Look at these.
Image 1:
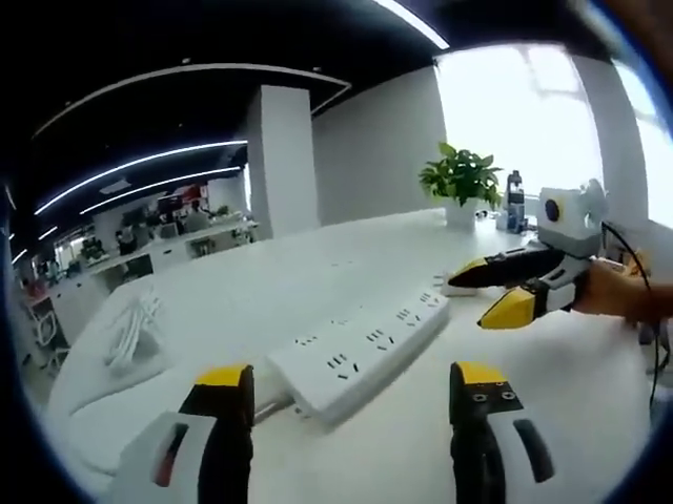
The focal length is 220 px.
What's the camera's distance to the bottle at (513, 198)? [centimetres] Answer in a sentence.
Its depth is about 63.5cm.

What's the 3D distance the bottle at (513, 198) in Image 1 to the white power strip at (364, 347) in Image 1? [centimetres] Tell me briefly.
Somewhere around 82.2cm.

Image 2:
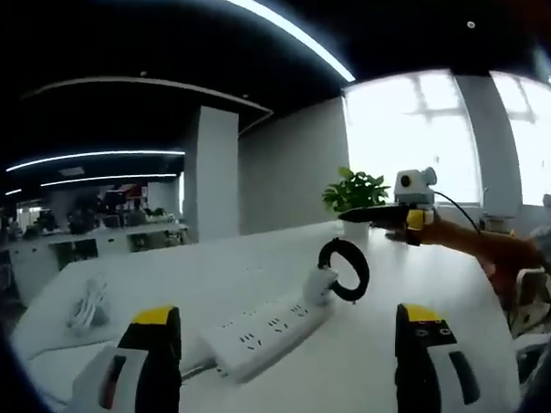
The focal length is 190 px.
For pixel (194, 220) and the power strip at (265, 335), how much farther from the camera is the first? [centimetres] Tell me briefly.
Around 253.9cm deeper.

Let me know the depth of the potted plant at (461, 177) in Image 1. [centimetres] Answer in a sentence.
I'd say 74.2cm.

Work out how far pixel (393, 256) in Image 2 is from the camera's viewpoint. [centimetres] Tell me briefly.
Around 52.2cm.

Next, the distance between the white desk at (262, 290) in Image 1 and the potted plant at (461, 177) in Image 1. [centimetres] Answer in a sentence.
That's roughly 79.6cm.

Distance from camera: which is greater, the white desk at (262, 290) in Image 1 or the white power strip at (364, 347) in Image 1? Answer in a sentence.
The white desk lies farther out.

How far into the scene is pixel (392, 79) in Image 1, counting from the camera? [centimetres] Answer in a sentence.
I'd estimate 206.2cm.

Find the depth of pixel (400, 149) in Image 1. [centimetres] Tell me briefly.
Somewhere near 239.8cm.

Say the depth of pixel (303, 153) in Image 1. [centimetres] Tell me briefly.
Roughly 268.5cm from the viewpoint.

